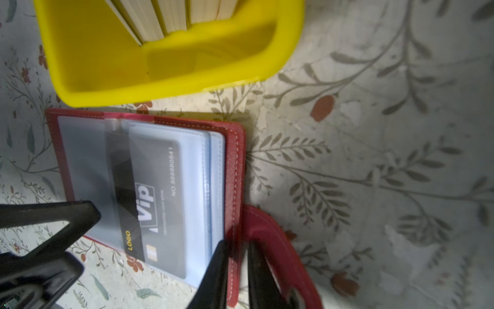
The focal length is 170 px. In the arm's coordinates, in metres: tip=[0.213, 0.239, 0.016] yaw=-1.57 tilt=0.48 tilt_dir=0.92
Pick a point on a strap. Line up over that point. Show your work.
Strap: at (275, 241)
Spot straight below the gripper: (237, 248)
Error right in the image ≈ 0.021 m
Error up in the image ≈ 0.011 m
Image right, in the arm's axes = (cos(yaw), sin(yaw)) = (cos(-1.57), sin(-1.57)) = (0.001, -1.000)
Image up, in the arm's axes = (-sin(yaw), cos(yaw)) = (1.000, 0.001)
Move = error right * image right + error up * image up = 0.021 * (0.001, -1.000) + 0.011 * (1.000, 0.001) = (0.011, -0.021) m
New position = tip + move = (0.213, 0.239) + (0.011, -0.021) = (0.224, 0.218) m
Distance to move = sqrt(0.011^2 + (-0.021)^2) = 0.024 m
Lined up to begin with (within 0.02 m)? 0.024 >= 0.02, so no
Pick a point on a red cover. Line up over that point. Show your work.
Red cover: at (235, 165)
Spot straight below the gripper: (237, 248)
Error right in the image ≈ 0.000 m
Error up in the image ≈ 0.045 m
Image right, in the arm's axes = (cos(yaw), sin(yaw)) = (cos(-1.57), sin(-1.57)) = (0.001, -1.000)
Image up, in the arm's axes = (-sin(yaw), cos(yaw)) = (1.000, 0.001)
Move = error right * image right + error up * image up = 0.000 * (0.001, -1.000) + 0.045 * (1.000, 0.001) = (0.045, 0.000) m
New position = tip + move = (0.213, 0.239) + (0.045, 0.000) = (0.258, 0.239) m
Distance to move = sqrt(0.045^2 + 0.000^2) = 0.045 m
Lined up to begin with (within 0.02 m)? 0.045 >= 0.02, so no
